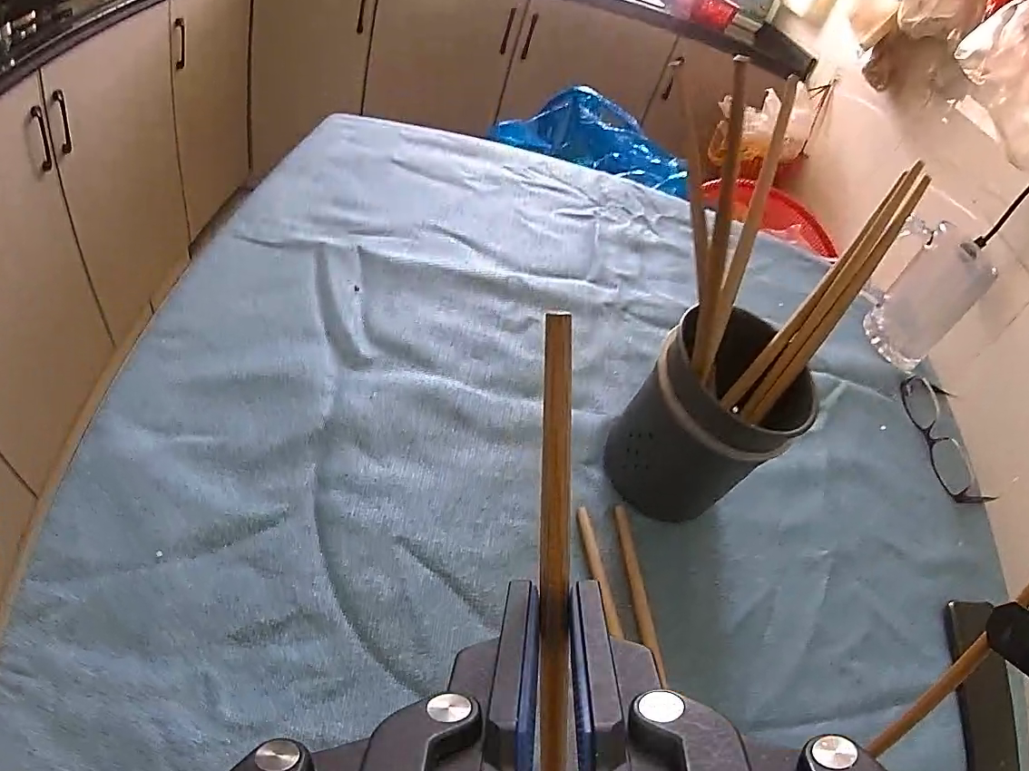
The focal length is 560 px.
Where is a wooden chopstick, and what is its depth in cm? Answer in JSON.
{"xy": [556, 325], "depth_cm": 11.4}
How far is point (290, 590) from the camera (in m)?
0.229
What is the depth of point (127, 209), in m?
0.825
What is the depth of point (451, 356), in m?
0.330
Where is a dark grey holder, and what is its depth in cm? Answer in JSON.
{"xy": [677, 452], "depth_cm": 26.2}
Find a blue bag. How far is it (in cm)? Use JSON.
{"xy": [582, 129], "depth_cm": 78.5}
